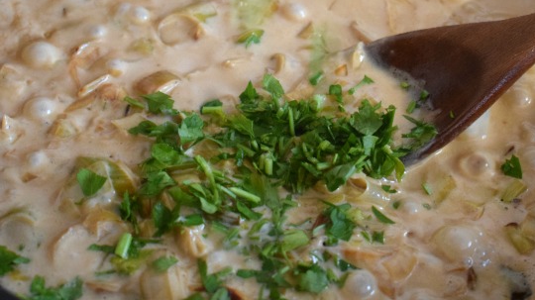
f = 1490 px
- Please verify whether the lens is less than 70 centimetres from the green parsley leaf at column 54, row 295. Yes or no?
- Yes
- What depth would a depth sensor at the camera report for point column 16, row 92, in centimetres? Round it. Don't use digits.
- Sixty-one centimetres
- Distance between point column 324, row 293 and the green parsley leaf at column 54, row 295 please
In centimetres, please. Round it. Don't use digits.
- Ten centimetres
- What's the depth of point column 306, row 6 in this frame, in centimetres? Round it. Don't use digits.
- Sixty-five centimetres
- Work out how far point column 324, row 293 is from the camera's viewpoint. In centimetres, please. Round it. Don't use digits.
- Fifty-four centimetres
- distance point column 480, row 11 and point column 306, row 6
In centimetres, please. Round it. Don't use digits.
- Eight centimetres
- What's the distance to point column 480, row 11 from the camera position, in centimetres? Round it. Don't use digits.
- Sixty-six centimetres
